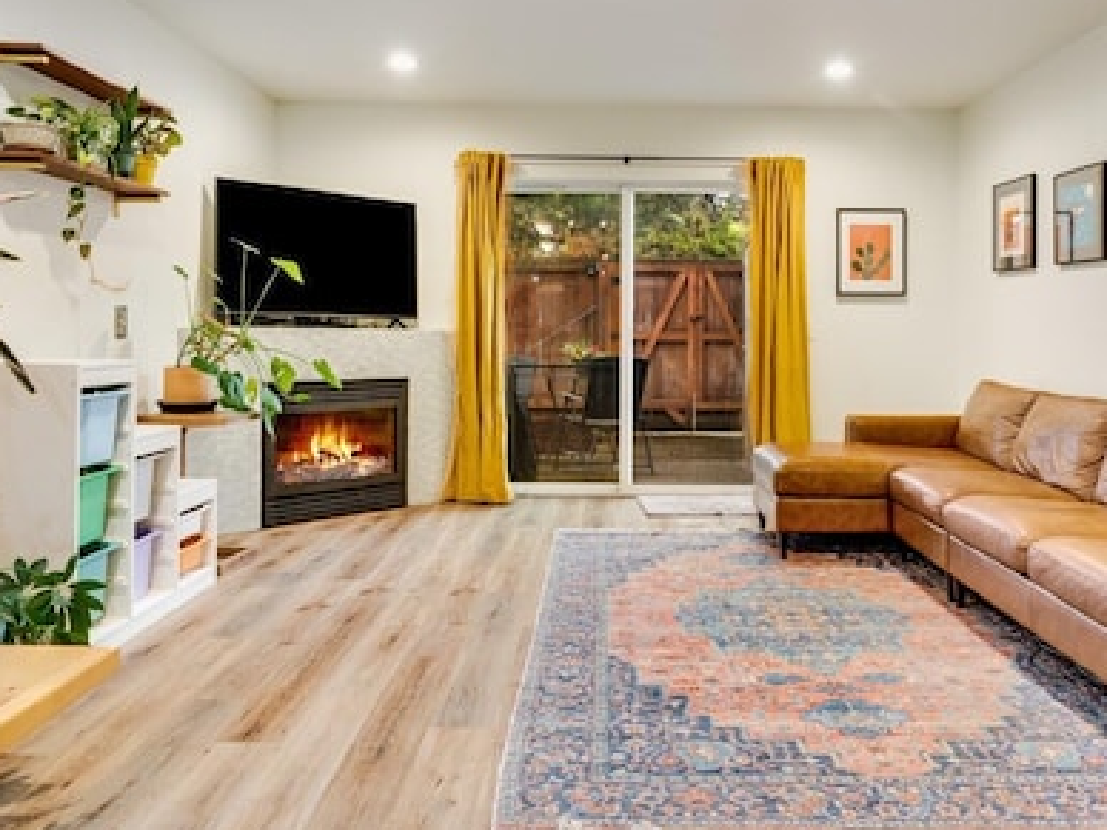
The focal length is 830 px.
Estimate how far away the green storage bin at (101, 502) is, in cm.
300.9
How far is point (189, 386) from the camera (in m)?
3.77
